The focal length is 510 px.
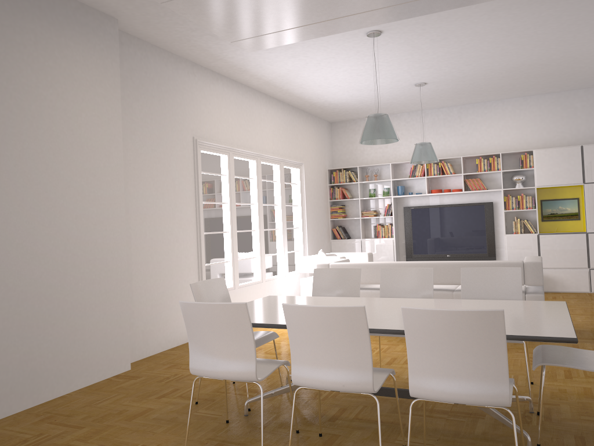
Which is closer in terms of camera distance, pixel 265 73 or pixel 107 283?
pixel 107 283

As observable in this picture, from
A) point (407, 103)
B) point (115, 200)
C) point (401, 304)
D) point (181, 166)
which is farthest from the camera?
point (407, 103)

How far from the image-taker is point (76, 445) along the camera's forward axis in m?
3.31

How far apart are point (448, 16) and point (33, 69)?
13.5 ft

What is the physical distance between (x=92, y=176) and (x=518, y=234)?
7267 mm

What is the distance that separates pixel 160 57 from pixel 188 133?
0.96m

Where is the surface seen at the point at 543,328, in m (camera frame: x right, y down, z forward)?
(1.35, 0.64, 2.82)

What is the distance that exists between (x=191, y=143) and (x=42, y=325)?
2986 mm

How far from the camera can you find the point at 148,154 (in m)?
5.75

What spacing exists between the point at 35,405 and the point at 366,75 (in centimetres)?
586

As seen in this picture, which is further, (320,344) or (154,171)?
(154,171)

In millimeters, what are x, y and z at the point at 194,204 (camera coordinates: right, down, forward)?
(-1288, -102, 6470)

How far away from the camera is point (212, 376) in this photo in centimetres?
307

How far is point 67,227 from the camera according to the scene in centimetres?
449

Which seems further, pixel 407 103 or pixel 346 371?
pixel 407 103

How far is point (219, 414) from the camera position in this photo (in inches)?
147

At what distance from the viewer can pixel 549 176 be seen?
8.86m

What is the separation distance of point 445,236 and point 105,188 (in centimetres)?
680

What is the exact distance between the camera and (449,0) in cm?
467

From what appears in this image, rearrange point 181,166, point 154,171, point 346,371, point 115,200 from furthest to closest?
point 181,166, point 154,171, point 115,200, point 346,371

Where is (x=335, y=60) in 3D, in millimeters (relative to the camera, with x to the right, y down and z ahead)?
(510, -2003, 6806)

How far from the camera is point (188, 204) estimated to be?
20.9 feet

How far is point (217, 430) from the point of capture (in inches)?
136
